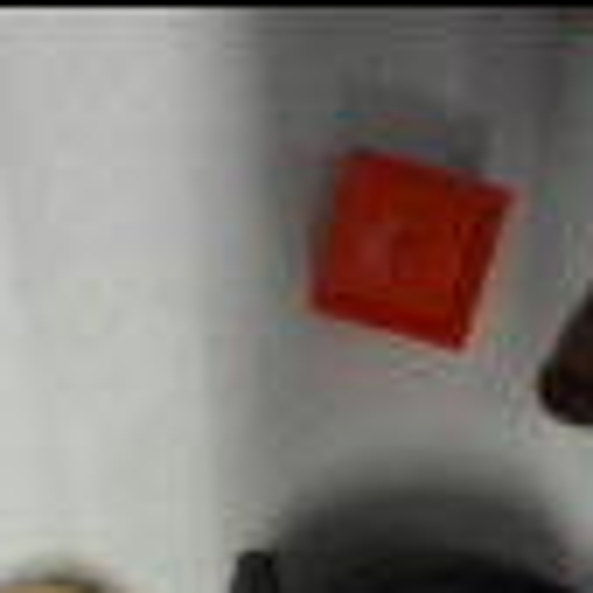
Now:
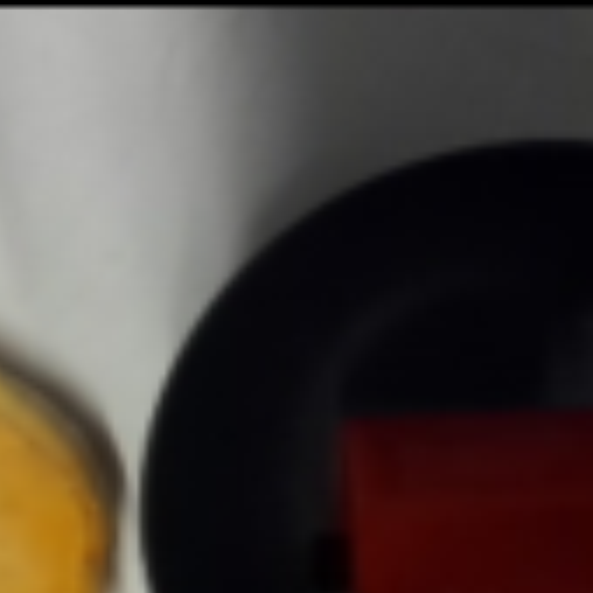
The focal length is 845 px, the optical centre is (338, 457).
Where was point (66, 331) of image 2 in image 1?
[161, 590]
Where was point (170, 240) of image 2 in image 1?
[241, 542]
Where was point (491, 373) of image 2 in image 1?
out of view
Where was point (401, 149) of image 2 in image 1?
[396, 506]
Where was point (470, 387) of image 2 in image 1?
out of view
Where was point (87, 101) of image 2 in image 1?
[201, 455]
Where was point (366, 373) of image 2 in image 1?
out of view
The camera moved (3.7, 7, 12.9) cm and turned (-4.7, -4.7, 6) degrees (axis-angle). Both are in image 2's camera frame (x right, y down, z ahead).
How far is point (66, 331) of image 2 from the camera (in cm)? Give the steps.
Same point in image 1: (161, 590)
Lens distortion: small
With the camera's turn undone = (161, 590) rotated by (4.7, 4.7, -6) degrees = (244, 532)
Parallax in y = 532 - 331 = 201 px
Pixels from centre = 532 - 457 = 75 px
Depth = (focal length * move down - pixels from centre * move ahead) / parallax = (845 * 7 - 75 * 12.9) / 201 = (5915 - 967.5) / 201 = 4947.5 / 201 = 24.6 cm
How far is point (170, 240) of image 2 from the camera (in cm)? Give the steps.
Same point in image 1: (241, 542)
Lens distortion: small
With the camera's turn undone = (241, 542) rotated by (4.7, 4.7, -6) degrees = (317, 478)
Parallax in y = 478 - 240 = 238 px
Pixels from centre = 478 - 457 = 21 px
Depth = (focal length * move down - pixels from centre * move ahead) / parallax = (845 * 7 - 21 * 12.9) / 238 = (5915 - 270.9) / 238 = 5644.1 / 238 = 23.7 cm
